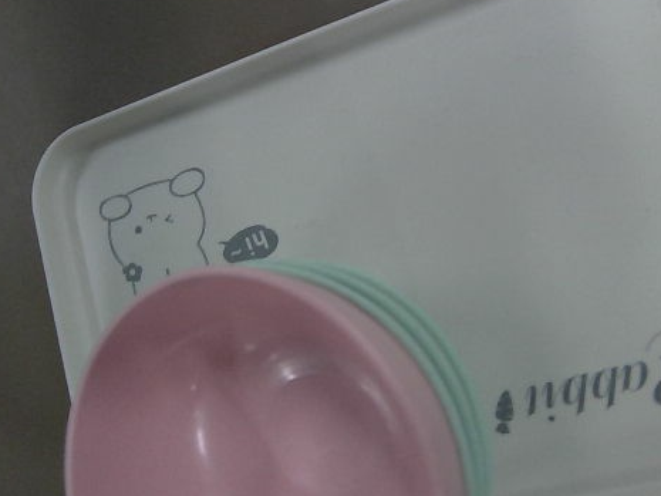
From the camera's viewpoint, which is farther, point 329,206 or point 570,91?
point 329,206

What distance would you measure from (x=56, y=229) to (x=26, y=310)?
0.048m

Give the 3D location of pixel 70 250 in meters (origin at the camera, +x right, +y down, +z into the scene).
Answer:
(-0.130, 0.001, 0.333)

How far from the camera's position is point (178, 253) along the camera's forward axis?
1.034ft

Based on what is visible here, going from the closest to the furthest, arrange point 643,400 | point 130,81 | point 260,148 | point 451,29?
point 643,400 → point 451,29 → point 260,148 → point 130,81

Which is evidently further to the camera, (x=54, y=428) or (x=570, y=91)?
(x=54, y=428)

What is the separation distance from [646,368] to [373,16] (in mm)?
181

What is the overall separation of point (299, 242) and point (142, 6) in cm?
14.5

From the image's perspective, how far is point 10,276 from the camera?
1.145 ft

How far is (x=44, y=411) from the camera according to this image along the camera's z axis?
341mm

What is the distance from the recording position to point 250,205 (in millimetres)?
303

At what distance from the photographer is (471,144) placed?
0.887 feet

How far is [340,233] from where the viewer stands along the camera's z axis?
289 millimetres

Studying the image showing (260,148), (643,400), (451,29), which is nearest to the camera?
(643,400)

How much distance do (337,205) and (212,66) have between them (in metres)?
0.093

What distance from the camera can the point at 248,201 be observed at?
0.996 feet

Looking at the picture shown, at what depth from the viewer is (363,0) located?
0.288 metres

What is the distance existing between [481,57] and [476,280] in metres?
0.093

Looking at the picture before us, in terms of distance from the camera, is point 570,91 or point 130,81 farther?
point 130,81

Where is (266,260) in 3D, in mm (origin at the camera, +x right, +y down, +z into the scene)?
(-29, 6, 300)

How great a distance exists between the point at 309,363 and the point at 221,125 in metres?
0.118

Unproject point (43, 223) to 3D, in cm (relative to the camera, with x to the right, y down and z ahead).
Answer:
(-14.2, -1.2, 33.0)

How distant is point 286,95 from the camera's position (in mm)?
297
